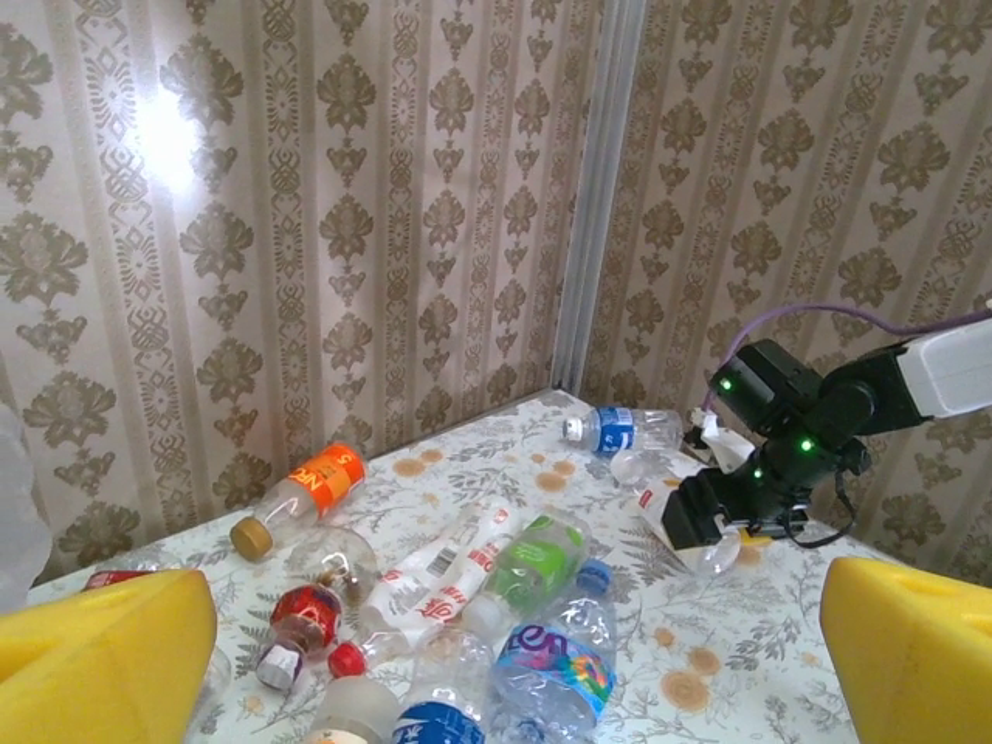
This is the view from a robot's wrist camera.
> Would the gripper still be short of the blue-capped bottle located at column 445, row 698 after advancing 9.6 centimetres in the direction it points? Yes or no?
yes
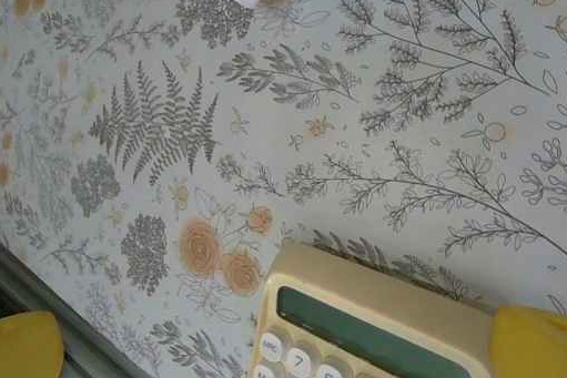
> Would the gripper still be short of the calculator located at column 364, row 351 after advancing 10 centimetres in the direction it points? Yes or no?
no
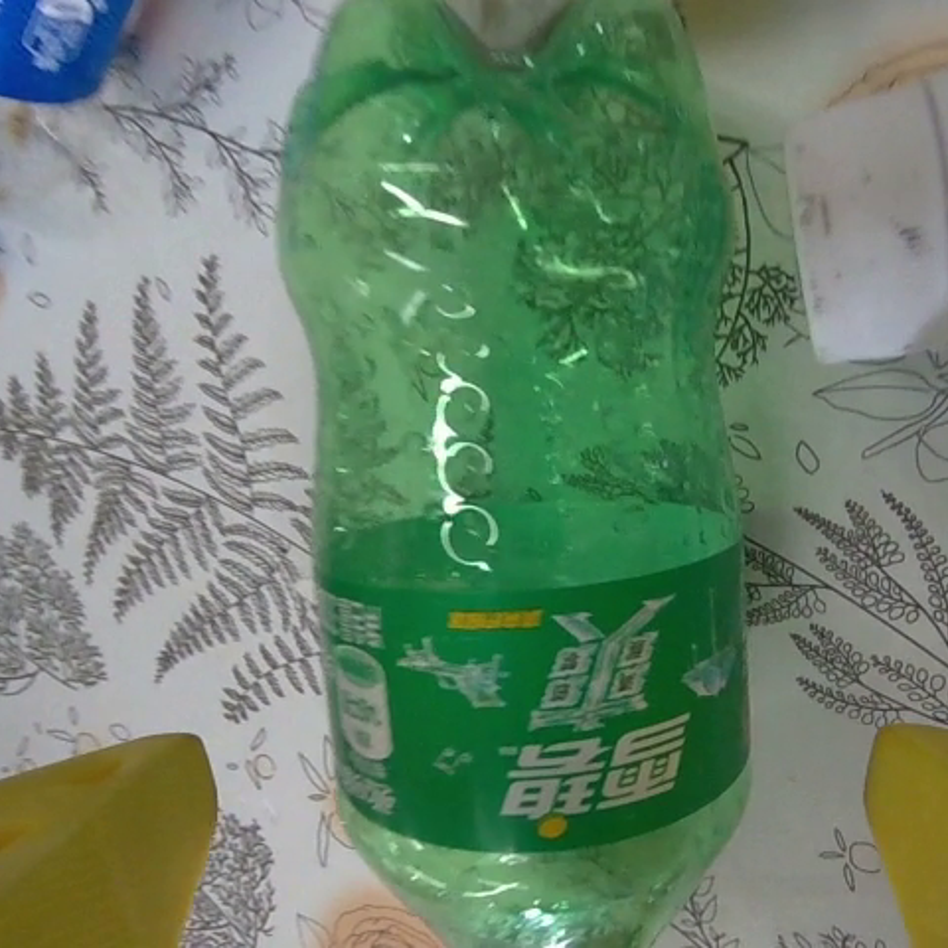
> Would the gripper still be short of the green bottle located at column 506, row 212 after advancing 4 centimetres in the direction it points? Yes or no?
no
